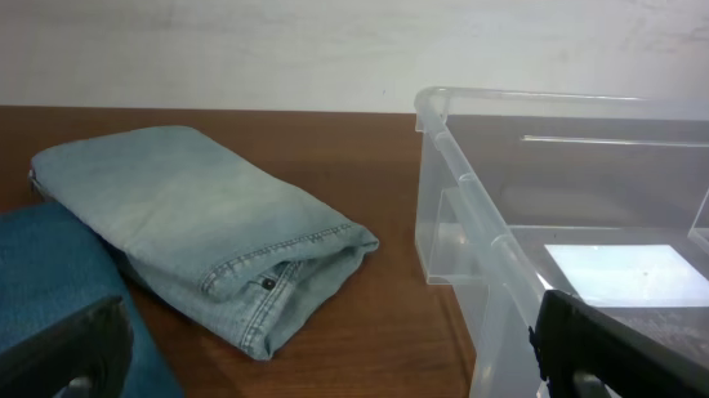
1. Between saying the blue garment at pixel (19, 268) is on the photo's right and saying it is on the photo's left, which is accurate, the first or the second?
the second
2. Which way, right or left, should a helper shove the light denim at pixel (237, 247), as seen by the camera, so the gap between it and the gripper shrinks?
right
